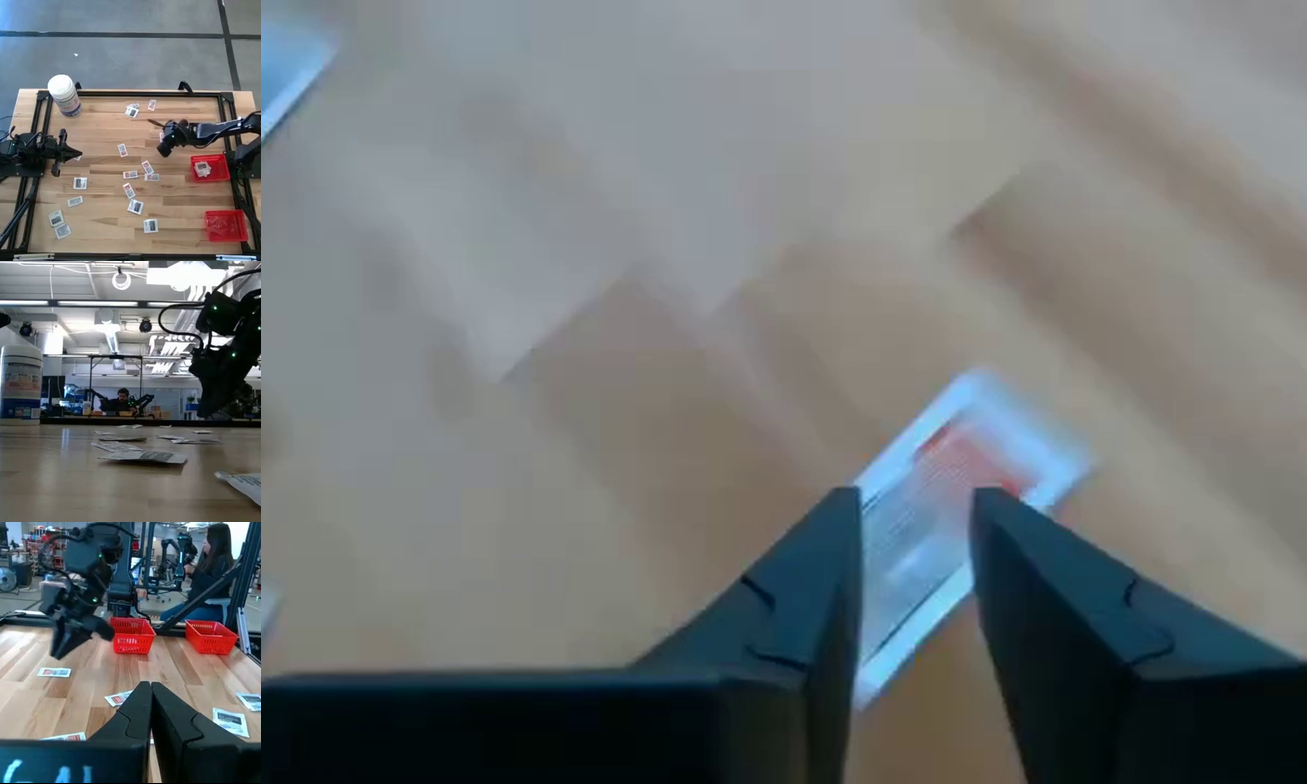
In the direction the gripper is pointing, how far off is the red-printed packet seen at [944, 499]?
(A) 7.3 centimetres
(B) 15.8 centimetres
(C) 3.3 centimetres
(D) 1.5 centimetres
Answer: (C) 3.3 centimetres
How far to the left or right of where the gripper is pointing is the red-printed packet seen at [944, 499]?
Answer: right 0.8 centimetres
